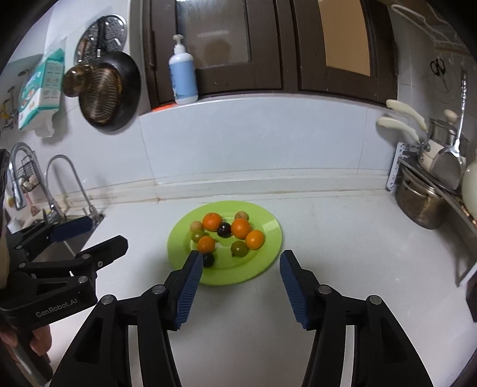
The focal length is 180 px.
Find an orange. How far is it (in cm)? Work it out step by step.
Position in the image: (241, 226)
Opposite edges: (234, 236), (246, 220)
Size in pixels = sqrt((246 - 234)^2 + (236 - 220)^2) = 20 px
True size ≈ 3.7 cm
Distance = focal length * true size / size in pixels = 180 * 3.7 / 20 = 33.3 cm
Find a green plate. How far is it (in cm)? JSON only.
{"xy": [229, 269], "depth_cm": 28.8}
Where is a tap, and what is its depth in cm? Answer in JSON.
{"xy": [95, 215], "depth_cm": 43.8}
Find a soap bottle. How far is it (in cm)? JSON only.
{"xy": [181, 62], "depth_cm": 30.4}
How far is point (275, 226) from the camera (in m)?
0.348
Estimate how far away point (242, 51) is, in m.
0.349
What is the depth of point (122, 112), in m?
0.336
